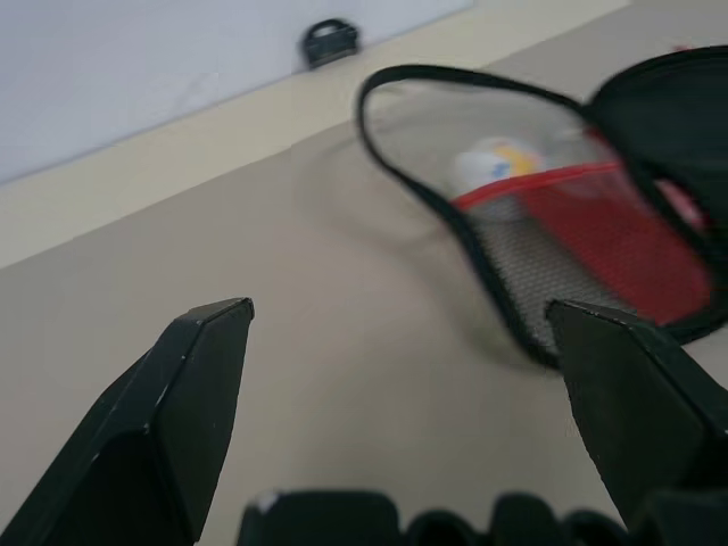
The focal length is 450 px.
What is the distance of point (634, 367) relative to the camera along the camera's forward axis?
73mm

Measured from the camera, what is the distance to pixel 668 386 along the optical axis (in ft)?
0.213

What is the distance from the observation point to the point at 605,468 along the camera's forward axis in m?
0.081

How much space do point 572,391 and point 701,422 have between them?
3.6 centimetres

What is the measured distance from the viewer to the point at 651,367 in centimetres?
6.9

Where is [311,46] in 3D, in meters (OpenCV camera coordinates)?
(-0.071, -0.319, 0.616)

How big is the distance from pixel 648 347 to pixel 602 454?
0.025m

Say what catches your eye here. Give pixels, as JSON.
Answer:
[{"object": "case", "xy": [592, 198]}, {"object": "white-yellow charm", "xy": [496, 164]}]

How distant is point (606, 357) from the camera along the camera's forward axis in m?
0.081

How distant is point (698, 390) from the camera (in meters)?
0.062

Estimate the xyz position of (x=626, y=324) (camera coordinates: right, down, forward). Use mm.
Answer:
(45, 8, 76)

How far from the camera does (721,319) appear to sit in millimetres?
198

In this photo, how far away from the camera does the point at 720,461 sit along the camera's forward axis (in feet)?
0.206
